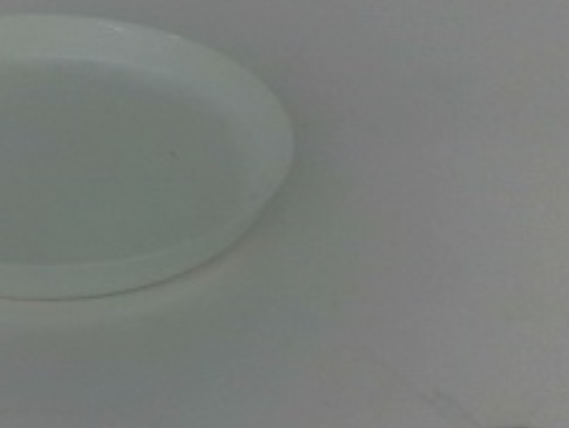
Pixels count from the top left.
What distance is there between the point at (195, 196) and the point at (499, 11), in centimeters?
I'd say 24.5 centimeters.

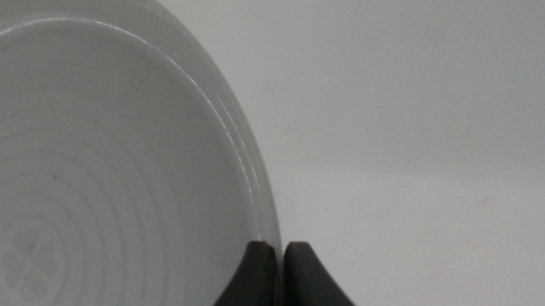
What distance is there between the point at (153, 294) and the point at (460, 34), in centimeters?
I'd say 29.6 centimeters.

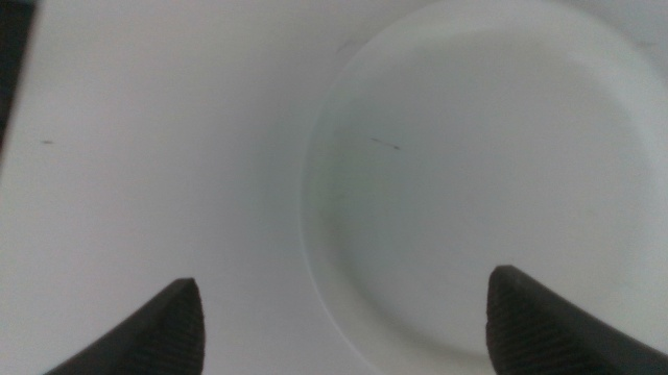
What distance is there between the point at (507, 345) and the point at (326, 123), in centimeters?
I'd say 13.5 centimeters.

